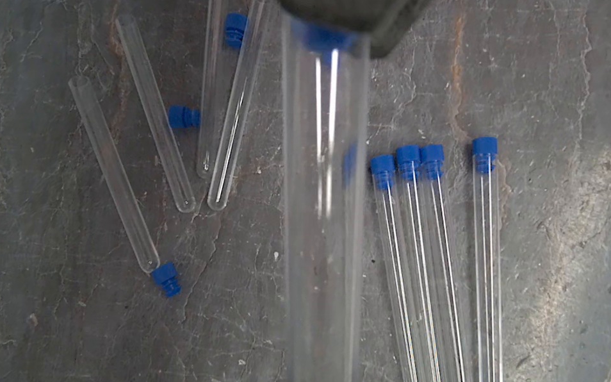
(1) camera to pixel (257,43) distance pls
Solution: Along the camera's viewing axis, pixel (257,43) is 322 mm out.
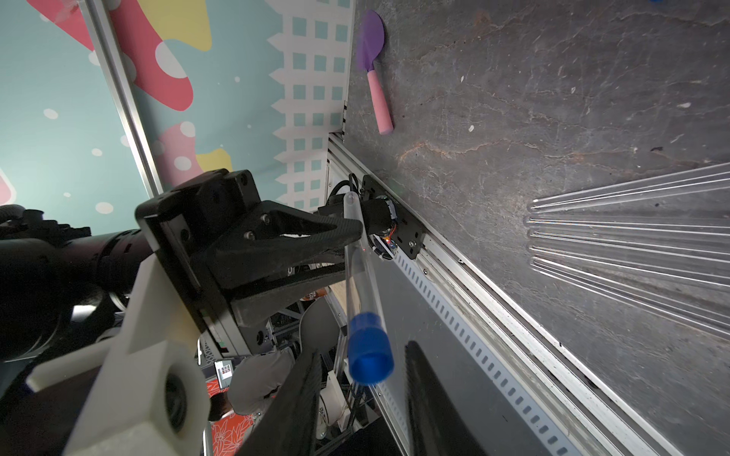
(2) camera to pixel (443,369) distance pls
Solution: Along the camera's viewing axis, pixel (443,369) is 454 mm out.
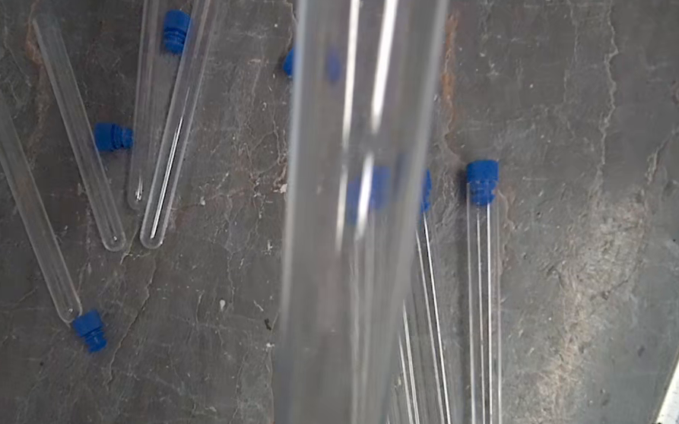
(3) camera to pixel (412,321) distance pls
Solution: Along the camera's viewing axis, pixel (412,321) is 279 mm out.
